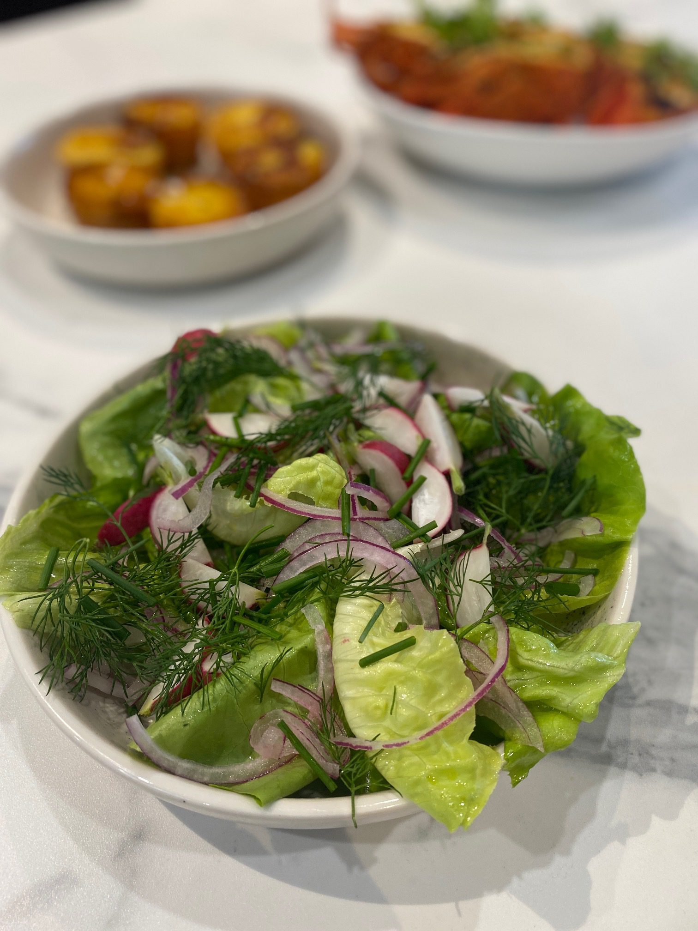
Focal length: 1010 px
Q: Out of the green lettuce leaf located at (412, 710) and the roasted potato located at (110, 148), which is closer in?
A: The green lettuce leaf.
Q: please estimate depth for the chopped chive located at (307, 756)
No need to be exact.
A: 29 cm.
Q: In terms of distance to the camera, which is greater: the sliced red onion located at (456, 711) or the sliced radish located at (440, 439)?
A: The sliced radish.
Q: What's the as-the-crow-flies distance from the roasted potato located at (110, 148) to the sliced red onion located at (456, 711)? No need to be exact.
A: 43 cm.
